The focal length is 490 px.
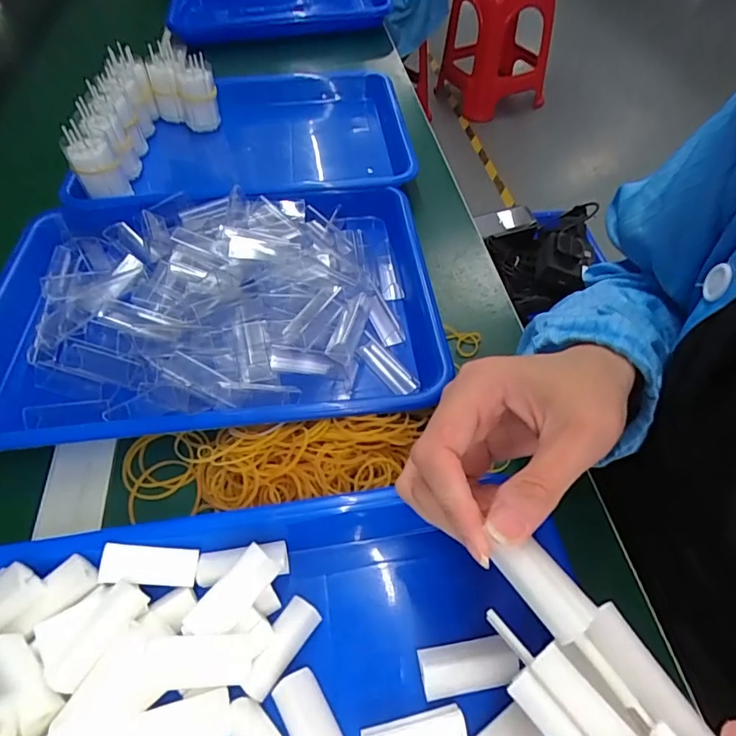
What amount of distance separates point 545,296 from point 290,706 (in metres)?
0.656

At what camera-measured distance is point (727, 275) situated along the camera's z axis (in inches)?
9.90

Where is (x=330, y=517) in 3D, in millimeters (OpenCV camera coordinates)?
(-20, 81, 263)

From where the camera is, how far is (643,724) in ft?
0.498

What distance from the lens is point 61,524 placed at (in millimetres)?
297

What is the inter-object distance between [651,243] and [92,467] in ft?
1.266

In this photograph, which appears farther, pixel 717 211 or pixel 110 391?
pixel 110 391

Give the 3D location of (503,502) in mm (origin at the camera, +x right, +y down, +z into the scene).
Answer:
(51, 50, 183)

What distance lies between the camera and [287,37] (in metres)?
0.664

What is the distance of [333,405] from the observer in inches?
12.02

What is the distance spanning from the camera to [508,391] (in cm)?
20.1

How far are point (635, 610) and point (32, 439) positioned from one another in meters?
0.339

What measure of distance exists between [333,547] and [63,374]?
22.3cm

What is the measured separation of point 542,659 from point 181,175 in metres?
0.564

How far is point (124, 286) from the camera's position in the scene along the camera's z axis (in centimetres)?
36.7

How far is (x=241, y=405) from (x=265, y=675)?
14.6cm

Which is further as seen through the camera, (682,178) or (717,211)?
(682,178)

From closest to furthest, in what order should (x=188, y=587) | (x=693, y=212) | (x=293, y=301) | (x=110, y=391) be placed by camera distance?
(x=188, y=587), (x=693, y=212), (x=110, y=391), (x=293, y=301)

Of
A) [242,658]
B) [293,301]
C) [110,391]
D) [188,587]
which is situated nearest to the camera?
[242,658]

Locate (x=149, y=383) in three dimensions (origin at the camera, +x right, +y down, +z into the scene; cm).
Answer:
(-14.4, 1.0, 32.0)

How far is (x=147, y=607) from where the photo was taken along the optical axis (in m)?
0.241

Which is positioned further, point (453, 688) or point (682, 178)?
point (682, 178)

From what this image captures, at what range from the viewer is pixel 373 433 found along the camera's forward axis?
29.6cm
